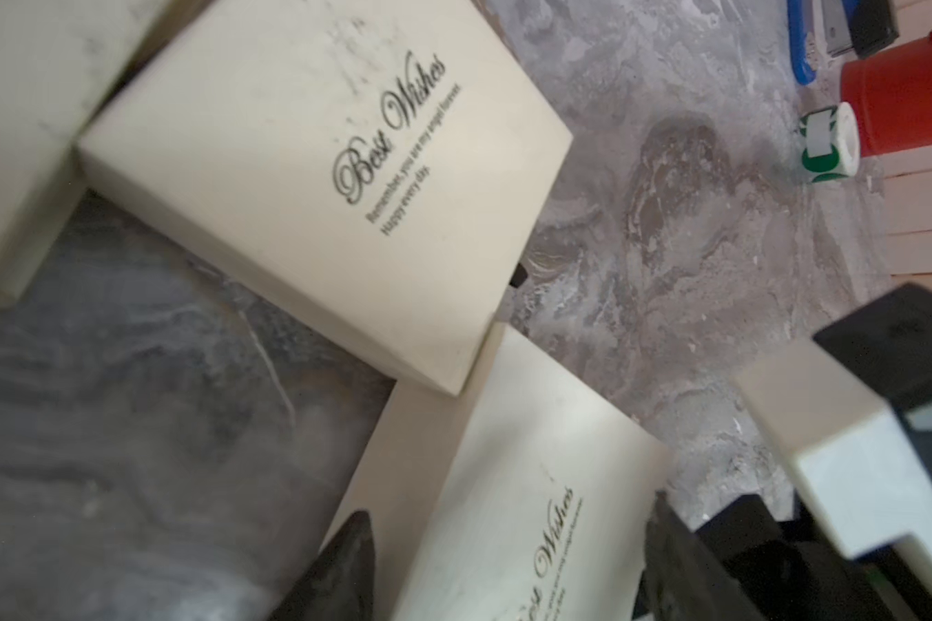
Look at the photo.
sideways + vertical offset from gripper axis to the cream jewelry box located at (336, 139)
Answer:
left: 1.4 in, up: 2.6 in
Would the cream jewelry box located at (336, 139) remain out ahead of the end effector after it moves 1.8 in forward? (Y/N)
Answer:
N
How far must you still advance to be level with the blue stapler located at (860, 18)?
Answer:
11.8 in
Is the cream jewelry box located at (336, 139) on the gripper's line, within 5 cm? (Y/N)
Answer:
N
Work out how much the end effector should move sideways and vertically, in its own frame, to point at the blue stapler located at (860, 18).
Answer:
right: 9.7 in, up: 3.3 in
